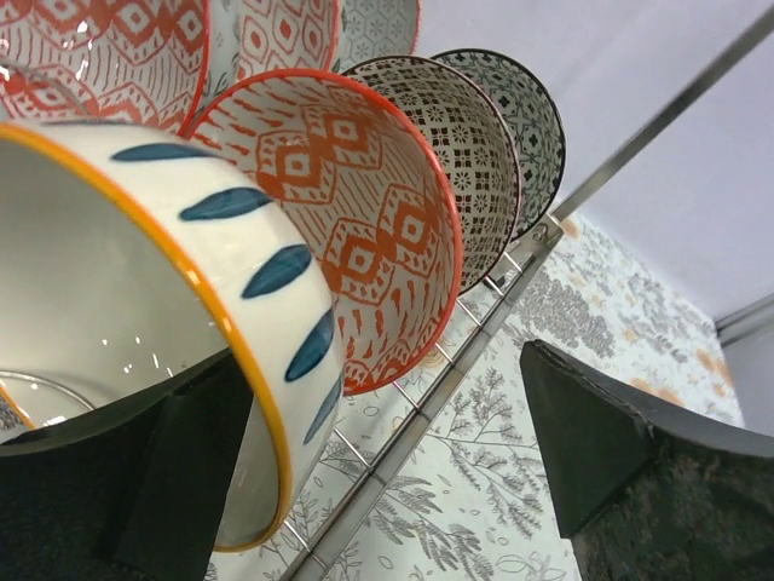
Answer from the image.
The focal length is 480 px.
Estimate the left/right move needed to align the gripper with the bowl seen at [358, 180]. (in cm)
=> 1.4cm left.
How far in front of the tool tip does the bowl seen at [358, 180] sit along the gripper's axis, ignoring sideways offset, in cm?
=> About 8.6cm.
